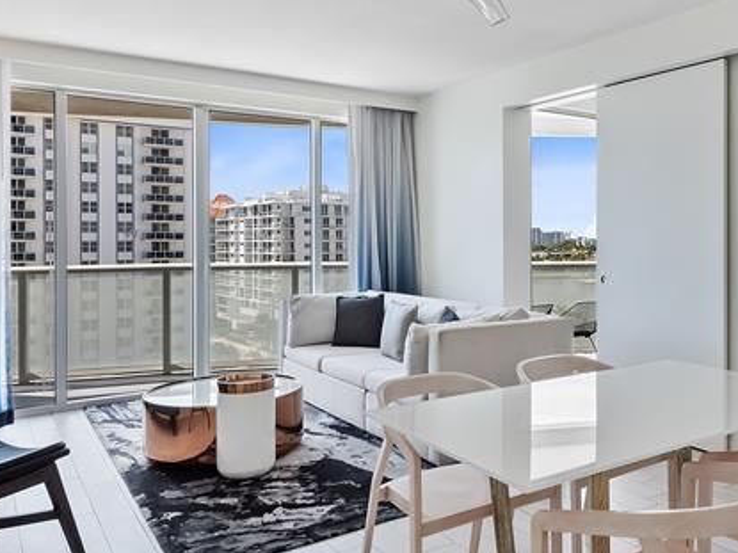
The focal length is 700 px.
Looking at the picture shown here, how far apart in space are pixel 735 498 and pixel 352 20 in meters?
3.34

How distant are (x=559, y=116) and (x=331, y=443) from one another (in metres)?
3.54

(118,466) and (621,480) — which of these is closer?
(621,480)

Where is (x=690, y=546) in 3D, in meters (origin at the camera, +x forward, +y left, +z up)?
(1.91, -0.92, -0.78)

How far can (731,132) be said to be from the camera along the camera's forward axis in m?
3.56

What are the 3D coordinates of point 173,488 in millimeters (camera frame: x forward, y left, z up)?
(3705, 921, -1028)

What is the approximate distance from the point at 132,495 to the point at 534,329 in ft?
7.37

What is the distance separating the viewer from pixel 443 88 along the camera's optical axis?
19.6 ft

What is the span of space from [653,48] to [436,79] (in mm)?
2069

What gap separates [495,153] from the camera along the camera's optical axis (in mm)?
5373

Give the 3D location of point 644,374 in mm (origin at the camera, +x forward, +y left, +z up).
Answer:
(2559, -1061, -379)

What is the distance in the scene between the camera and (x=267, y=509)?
3.35 meters

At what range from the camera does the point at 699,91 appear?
12.1 feet

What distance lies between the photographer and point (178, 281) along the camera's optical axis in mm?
6062

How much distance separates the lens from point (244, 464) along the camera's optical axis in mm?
3733

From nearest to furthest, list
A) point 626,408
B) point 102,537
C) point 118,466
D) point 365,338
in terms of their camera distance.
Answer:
point 626,408, point 102,537, point 118,466, point 365,338

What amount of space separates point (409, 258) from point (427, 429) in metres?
4.43

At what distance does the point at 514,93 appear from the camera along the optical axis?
16.8 feet

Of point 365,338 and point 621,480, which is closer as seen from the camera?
point 621,480

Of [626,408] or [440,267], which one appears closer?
[626,408]

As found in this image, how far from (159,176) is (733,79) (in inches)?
173

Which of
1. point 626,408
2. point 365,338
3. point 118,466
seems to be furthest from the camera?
point 365,338

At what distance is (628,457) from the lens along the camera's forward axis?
160 centimetres
